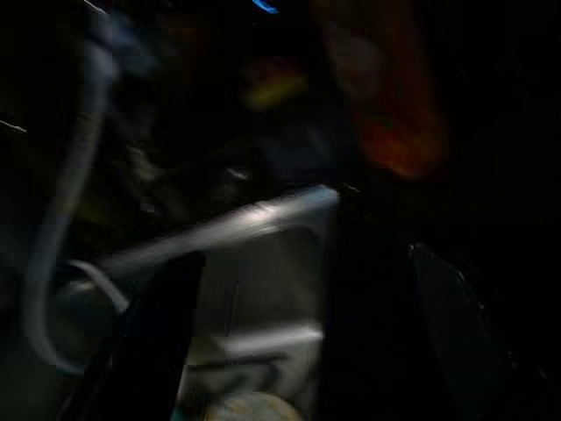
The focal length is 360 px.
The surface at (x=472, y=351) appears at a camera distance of 0.072 m.
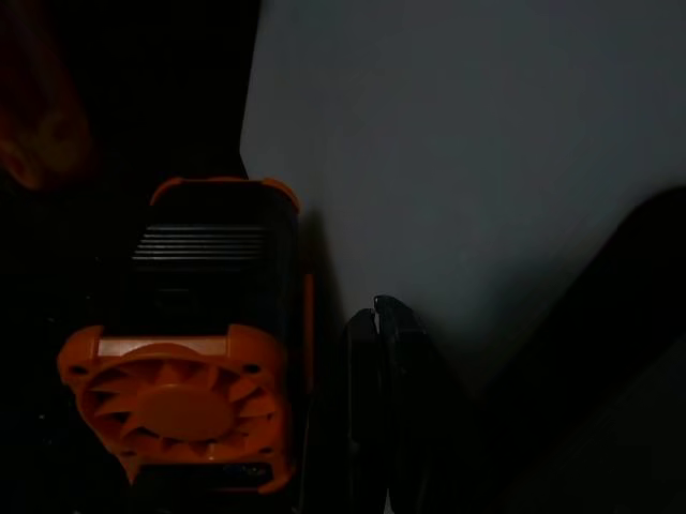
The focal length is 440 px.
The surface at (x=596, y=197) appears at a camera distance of 0.072 m.
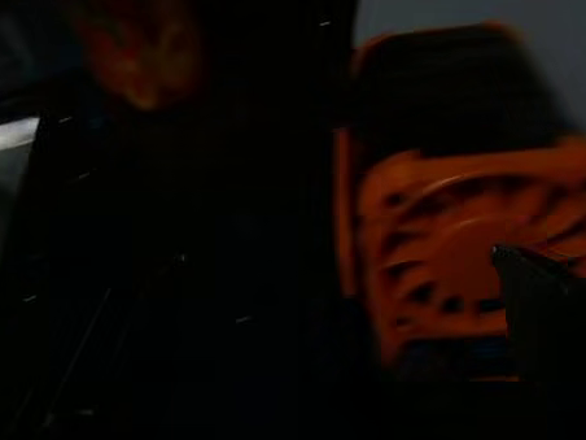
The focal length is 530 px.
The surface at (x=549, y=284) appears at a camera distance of 0.093 m.
